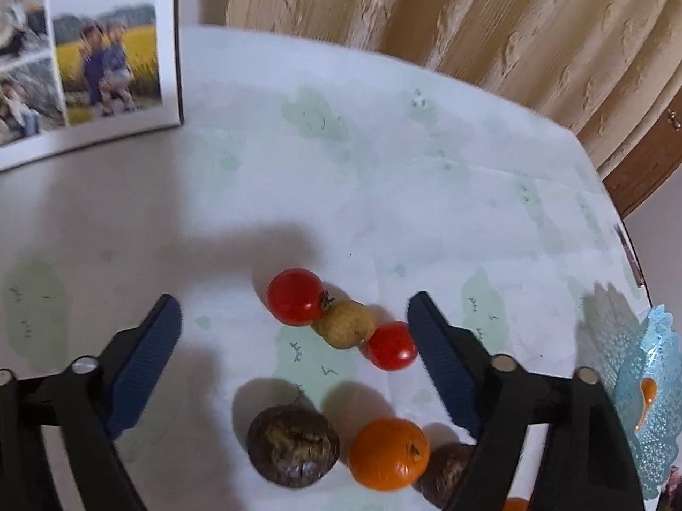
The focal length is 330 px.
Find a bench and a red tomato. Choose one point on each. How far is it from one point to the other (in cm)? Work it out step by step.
Bench: at (243, 186), depth ≈ 20.5 cm
Red tomato: at (294, 297), depth ≈ 15.0 cm
Gap in the image plane ≈ 6.4 cm
Depth gap = 20.5 - 15.0 = 5.5 cm
Total distance = √(gap in the image plane² + depth gap²) = √(6.4² + 5.5²) = 8.4 cm
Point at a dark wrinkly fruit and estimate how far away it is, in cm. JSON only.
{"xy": [291, 446], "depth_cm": 11.0}
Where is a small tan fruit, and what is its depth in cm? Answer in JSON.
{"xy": [344, 324], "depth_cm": 14.9}
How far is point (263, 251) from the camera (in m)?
0.184
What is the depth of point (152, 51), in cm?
17.9
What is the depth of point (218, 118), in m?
0.234
